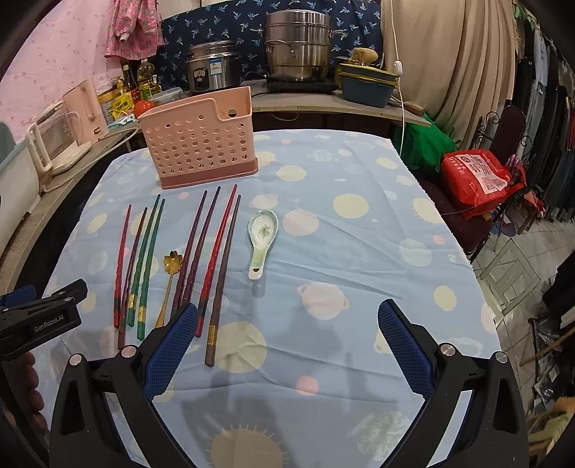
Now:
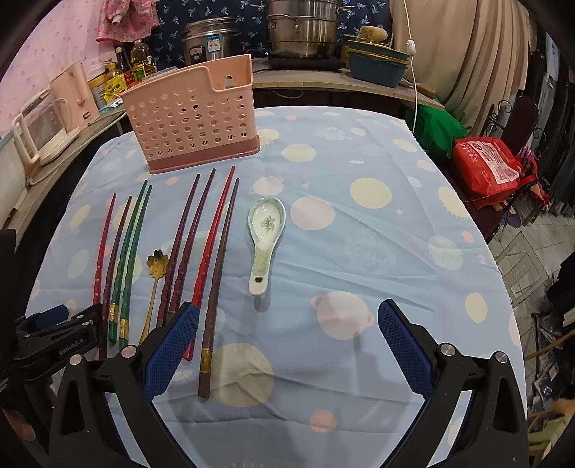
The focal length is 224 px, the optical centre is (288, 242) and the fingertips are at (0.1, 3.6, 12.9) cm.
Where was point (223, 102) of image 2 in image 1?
[227, 129]
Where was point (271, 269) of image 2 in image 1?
[266, 265]
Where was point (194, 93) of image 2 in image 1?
[202, 121]
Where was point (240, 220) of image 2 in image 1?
[241, 228]
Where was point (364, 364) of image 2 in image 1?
[341, 338]
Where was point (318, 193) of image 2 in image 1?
[306, 207]
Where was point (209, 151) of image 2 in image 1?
[215, 171]
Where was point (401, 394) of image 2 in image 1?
[375, 365]
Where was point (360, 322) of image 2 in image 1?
[338, 306]
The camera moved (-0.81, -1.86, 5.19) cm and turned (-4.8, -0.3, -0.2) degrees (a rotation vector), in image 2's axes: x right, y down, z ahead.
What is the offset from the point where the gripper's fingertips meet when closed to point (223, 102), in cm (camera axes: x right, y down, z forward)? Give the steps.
In image 1: (227, 129)
Lens distortion: too large to triangulate
Depth by eye ≈ 23.8 cm
Right of the camera ≈ -8.4 cm
Down from the camera ≈ -18.0 cm
Offset = (right, down, depth) - fingertips = (-8.4, -18.0, 23.8) - (0.1, 3.6, 12.9) = (-8.5, -21.6, 10.9) cm
If I closed now, would that point be between the fingertips? no
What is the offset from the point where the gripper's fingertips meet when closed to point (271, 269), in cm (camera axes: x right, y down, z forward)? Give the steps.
In image 1: (266, 265)
Lens distortion: small
Corrected for the turn = (266, 265) rotated by (4.8, 0.3, 0.2) degrees = (267, 246)
Disparity in y = 246 - 269 = -23 px
Pixels from centre = 246 - 242 = 4 px
Depth = (focal length * move down - pixels from centre * move ahead) / disparity = (224 * (-1.86) - 4 * 5.19) / (-23) = (-416.64 - 20.76) / (-23) = -437.4 / (-23) = 19.0 cm
Right of the camera = (x - centre x) * depth / focal length = (271 - 288) * 19.0 / 224 = -1.4 cm
Down from the camera = (y - centre y) * depth / focal length = (269 - 242) * 19.0 / 224 = 2.3 cm
Offset = (right, down, depth) - fingertips = (-1.4, 2.3, 19.0) - (0.1, 3.6, 12.9) = (-1.5, -1.3, 6.1) cm
If I closed now, would that point be between the fingertips? no
